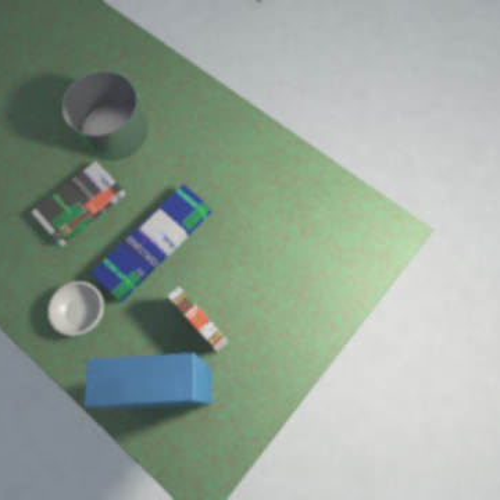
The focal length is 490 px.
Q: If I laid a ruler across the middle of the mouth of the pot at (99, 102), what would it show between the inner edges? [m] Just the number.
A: 0.138
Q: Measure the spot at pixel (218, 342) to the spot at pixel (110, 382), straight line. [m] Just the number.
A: 0.201
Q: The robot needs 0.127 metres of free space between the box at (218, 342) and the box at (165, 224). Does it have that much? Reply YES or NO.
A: NO
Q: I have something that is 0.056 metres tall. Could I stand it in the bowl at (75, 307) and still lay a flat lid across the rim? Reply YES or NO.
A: NO
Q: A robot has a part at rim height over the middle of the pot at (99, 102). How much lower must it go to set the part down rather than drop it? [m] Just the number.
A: 0.092
